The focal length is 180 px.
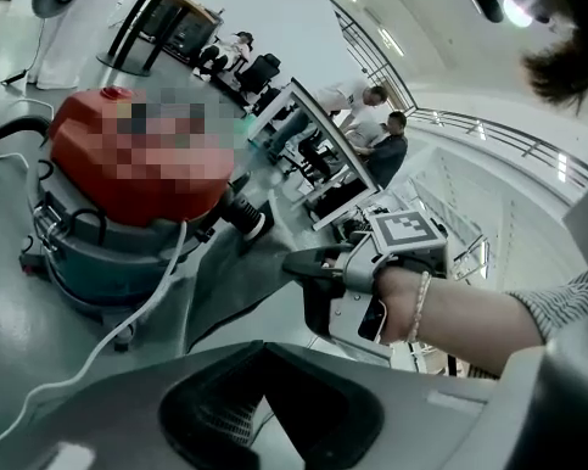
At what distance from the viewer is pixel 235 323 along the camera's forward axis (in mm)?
584

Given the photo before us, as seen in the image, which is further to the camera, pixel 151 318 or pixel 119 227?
pixel 151 318

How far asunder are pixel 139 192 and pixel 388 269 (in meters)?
0.25

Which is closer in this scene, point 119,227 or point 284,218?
point 119,227

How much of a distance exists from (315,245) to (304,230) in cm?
17.1

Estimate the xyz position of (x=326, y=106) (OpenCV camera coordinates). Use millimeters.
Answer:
(397, -1416, 1863)

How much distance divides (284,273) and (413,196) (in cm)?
418.4

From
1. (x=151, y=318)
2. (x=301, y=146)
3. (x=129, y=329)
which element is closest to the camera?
(x=129, y=329)

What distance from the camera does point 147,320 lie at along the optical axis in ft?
1.18

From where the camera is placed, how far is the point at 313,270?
21.6 cm

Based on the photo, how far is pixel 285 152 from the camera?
270.9 cm

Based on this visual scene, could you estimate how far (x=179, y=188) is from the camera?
6.51 inches

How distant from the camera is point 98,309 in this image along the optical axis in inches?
8.77

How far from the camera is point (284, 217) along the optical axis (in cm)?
149.7

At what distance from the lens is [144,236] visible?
0.17 meters

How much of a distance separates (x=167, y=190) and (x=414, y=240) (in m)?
0.24

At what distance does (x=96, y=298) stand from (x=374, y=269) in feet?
1.42

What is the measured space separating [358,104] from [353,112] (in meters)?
0.11

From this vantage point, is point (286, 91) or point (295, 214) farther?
point (295, 214)

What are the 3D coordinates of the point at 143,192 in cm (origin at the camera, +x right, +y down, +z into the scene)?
(-14.6, -4.6, 14.4)

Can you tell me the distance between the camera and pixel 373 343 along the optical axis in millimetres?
133

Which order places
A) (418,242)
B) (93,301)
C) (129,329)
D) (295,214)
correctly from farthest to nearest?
(295,214)
(129,329)
(93,301)
(418,242)

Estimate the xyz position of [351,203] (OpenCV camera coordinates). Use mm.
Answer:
(550, -300, 1770)
